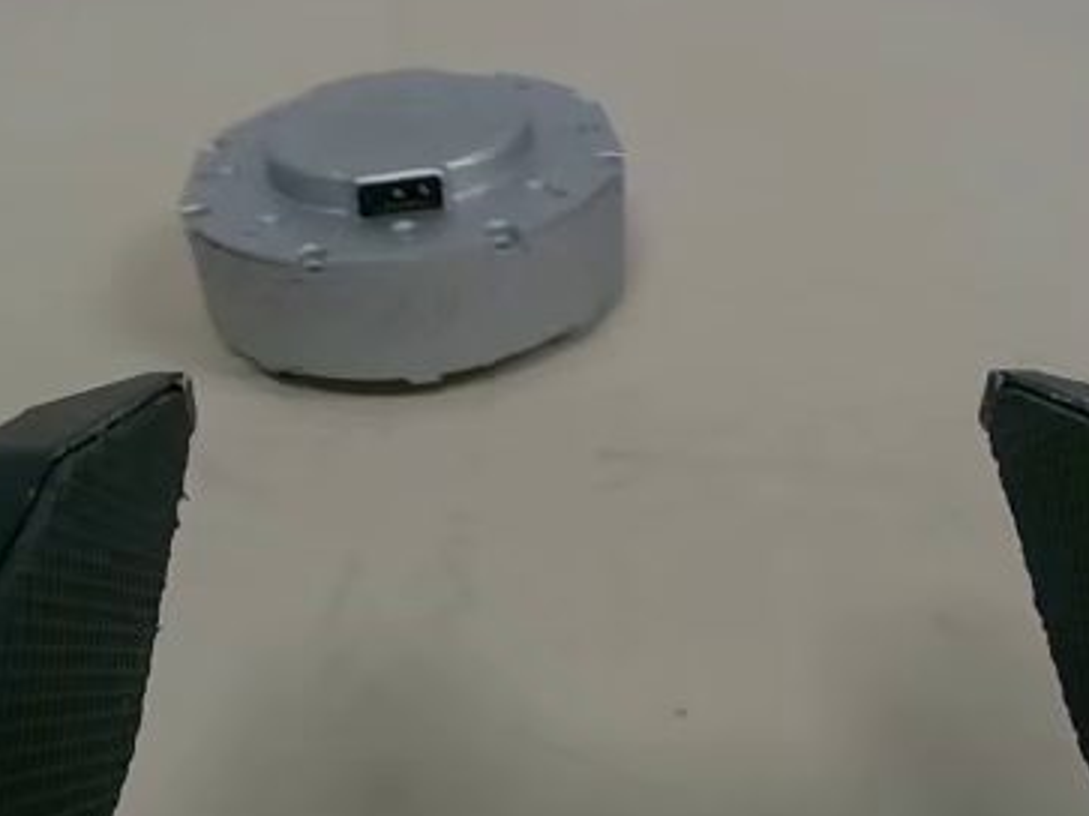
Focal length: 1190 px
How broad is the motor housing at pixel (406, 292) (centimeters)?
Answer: Around 8.1 cm.
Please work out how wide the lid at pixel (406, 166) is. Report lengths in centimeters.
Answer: Around 8.1 cm.
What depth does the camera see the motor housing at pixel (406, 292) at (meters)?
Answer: Around 0.206 m.
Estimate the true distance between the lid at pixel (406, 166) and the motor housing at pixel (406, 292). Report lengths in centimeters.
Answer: Around 2.3 cm.
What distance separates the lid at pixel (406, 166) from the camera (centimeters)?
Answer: Around 21.1 cm.
